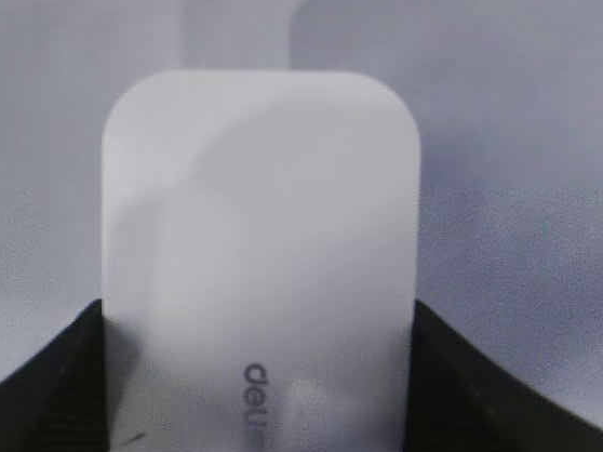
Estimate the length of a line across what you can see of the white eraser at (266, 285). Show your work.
Physical size ~ 6.1 cm
Edges: (103, 285), (414, 285)
Apparent size = 414 - 103 = 311 px
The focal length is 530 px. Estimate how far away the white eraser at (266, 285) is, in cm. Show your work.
Depth = focal length * physical size / apparent size = 530 * 6.1 / 311 = 10.4 cm
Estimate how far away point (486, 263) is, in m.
0.184
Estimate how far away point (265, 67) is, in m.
0.182
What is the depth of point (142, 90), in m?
0.102
